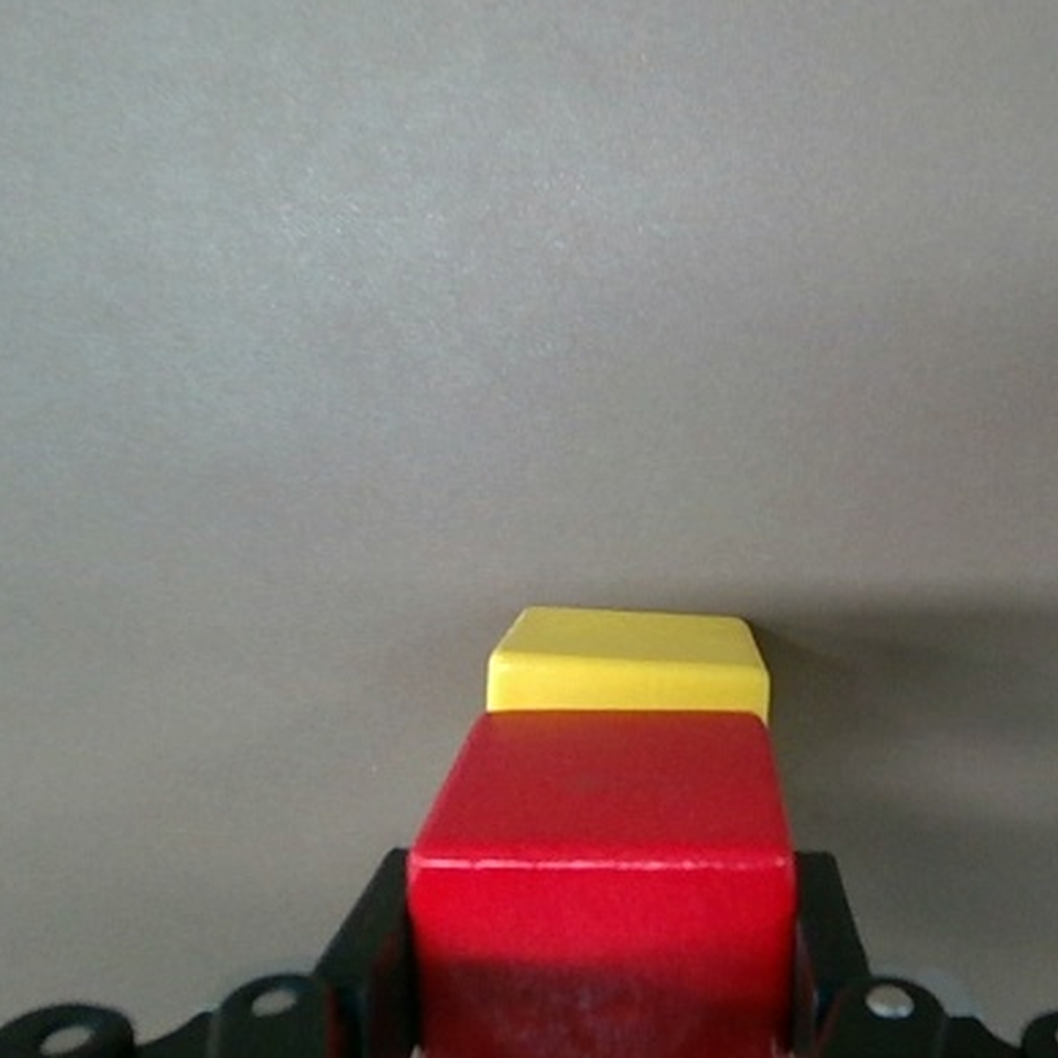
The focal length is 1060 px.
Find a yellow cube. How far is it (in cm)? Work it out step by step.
Position in the image: (567, 659)
Endpoints: (494, 658), (765, 669)
Apparent span = √((765 - 494)² + (669 - 658)²) = 271 px
Actual span ≈ 4.7 cm
Depth = focal length · actual span / apparent span = 1060 · 4.7 / 271 = 18.4 cm
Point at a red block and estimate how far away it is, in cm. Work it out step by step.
Position in the image: (602, 858)
Endpoints: (414, 931), (792, 931)
Apparent span = 792 - 414 = 378 px
Actual span ≈ 4.7 cm
Depth = focal length · actual span / apparent span = 1060 · 4.7 / 378 = 13.2 cm
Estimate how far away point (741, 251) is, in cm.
22.0
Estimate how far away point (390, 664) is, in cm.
22.9
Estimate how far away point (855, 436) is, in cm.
22.4
